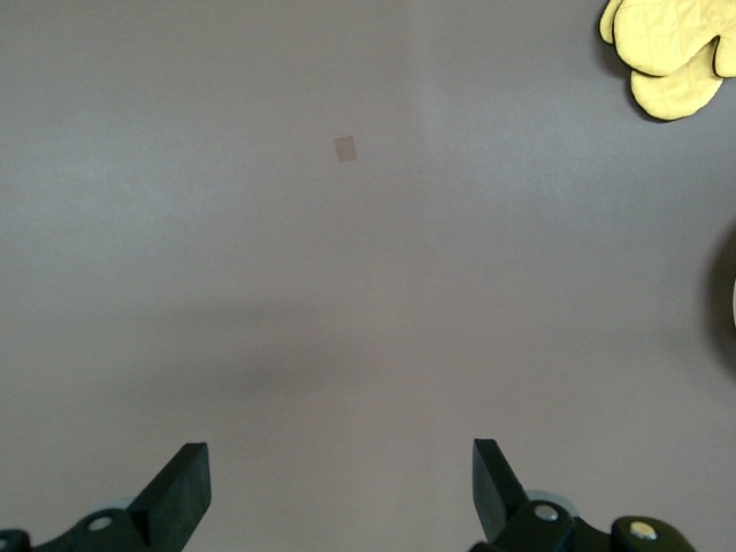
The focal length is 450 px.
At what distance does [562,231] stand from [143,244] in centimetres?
54.7

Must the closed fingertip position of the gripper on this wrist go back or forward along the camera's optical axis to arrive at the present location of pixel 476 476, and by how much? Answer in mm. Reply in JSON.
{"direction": "back", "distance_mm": 20}

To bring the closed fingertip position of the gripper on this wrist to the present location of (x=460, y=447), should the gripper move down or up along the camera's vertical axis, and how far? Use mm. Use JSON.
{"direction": "down", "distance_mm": 166}

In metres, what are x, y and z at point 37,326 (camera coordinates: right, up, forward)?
(-0.467, -0.063, 0.617)

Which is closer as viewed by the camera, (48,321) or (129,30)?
(129,30)

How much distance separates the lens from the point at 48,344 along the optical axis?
0.620 meters

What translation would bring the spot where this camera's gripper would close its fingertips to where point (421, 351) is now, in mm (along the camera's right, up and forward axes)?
(76, -31, 426)

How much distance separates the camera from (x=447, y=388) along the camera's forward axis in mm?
596

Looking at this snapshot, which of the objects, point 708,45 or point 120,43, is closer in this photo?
point 708,45

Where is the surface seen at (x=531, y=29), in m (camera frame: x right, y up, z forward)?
(0.191, 0.300, 0.527)

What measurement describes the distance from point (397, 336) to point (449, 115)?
286 millimetres

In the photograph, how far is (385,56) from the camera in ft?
1.774

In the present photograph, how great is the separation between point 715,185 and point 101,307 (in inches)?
31.88

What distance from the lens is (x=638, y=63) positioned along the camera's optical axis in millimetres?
504

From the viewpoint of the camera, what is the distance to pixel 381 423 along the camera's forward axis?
1.996 ft

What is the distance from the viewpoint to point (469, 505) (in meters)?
0.619

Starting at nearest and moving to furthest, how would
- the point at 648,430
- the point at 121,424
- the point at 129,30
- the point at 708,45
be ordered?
the point at 708,45 → the point at 129,30 → the point at 648,430 → the point at 121,424

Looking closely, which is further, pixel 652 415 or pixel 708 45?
pixel 652 415

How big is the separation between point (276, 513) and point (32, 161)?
23.05 inches

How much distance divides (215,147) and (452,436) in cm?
49.3

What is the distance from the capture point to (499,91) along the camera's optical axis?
539 mm

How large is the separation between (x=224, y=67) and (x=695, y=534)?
0.878 metres

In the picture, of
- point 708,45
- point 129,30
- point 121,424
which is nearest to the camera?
point 708,45

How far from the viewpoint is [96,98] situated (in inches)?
22.33

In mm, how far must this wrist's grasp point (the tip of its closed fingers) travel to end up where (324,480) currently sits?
514

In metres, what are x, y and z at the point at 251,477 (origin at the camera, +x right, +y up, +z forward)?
(-0.172, -0.281, 0.632)

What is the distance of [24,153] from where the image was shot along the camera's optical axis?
1.912 feet
